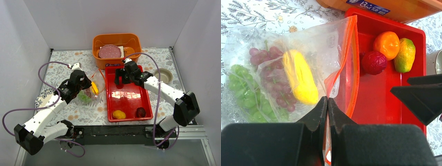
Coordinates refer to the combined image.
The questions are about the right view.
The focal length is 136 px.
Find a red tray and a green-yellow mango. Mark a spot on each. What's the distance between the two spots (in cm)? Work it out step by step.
Red tray: at (376, 100), depth: about 42.6 cm
Green-yellow mango: at (404, 54), depth: about 41.1 cm
Offset in the image plane: about 16.3 cm
Depth offset = 42.6 - 41.1 = 1.5 cm
Distance = sqrt(offset in the image plane^2 + depth offset^2) = sqrt(16.3^2 + 1.5^2) = 16.4 cm
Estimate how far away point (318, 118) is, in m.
0.09
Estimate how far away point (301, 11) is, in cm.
33.9
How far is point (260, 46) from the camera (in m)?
0.30
